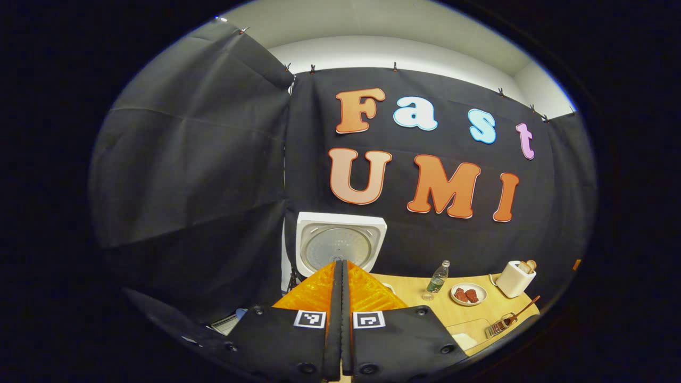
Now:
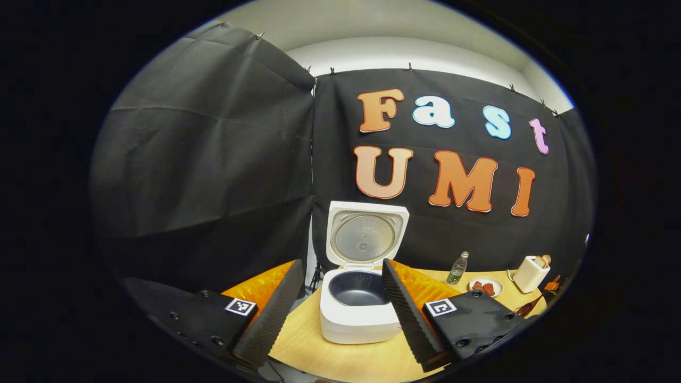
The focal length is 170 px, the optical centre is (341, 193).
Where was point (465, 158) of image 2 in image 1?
[446, 162]
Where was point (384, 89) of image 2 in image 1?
[365, 88]
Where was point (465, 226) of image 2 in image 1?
[445, 233]
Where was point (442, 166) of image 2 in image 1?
[422, 171]
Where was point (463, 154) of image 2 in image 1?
[444, 158]
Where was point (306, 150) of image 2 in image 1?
[278, 152]
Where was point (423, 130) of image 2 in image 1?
[404, 132]
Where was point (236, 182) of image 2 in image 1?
[201, 187]
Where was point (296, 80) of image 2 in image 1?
[273, 77]
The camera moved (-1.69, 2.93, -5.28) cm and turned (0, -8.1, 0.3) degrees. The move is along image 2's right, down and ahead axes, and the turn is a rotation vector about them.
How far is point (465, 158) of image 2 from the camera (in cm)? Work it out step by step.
Same point in image 1: (446, 162)
Lens distortion: too large to triangulate
Estimated depth ≈ 68.9 cm
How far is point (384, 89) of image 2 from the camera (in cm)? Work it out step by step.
Same point in image 1: (365, 88)
Lens distortion: too large to triangulate
Estimated depth ≈ 83.5 cm
